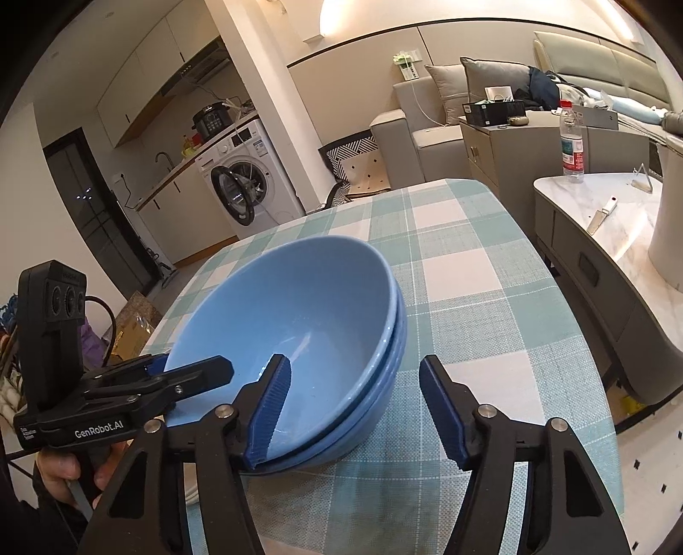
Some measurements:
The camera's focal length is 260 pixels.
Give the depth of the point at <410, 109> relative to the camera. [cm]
Around 145.4 cm
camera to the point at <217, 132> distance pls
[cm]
Around 142.1 cm
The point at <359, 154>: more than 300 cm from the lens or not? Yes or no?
No
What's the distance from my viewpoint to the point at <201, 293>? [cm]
Around 48.7 cm
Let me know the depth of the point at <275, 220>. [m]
Around 1.767 m
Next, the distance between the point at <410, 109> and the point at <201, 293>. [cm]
Around 176.5 cm
